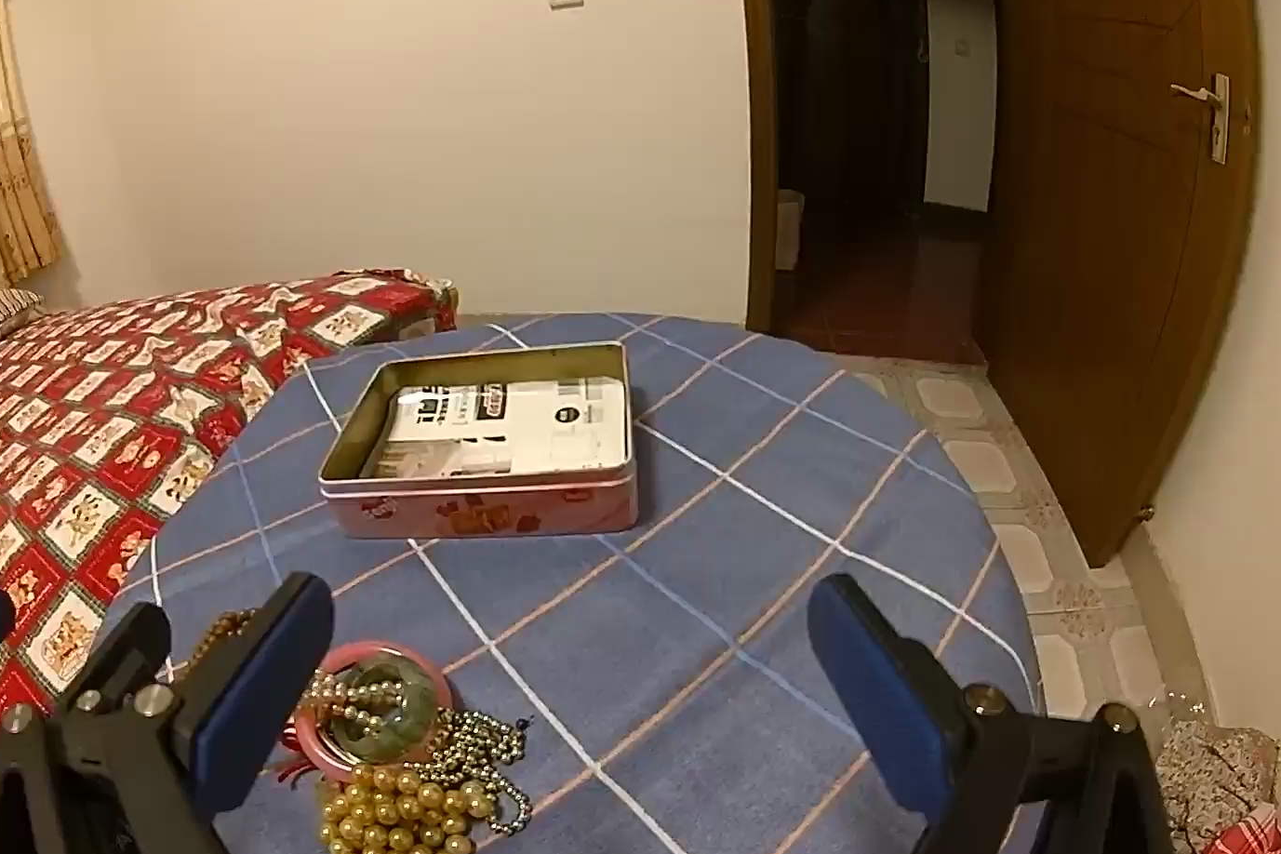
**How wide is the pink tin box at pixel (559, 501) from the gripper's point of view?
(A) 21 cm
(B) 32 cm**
A

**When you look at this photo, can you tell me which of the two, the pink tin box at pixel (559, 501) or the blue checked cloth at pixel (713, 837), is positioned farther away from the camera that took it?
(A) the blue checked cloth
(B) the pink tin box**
B

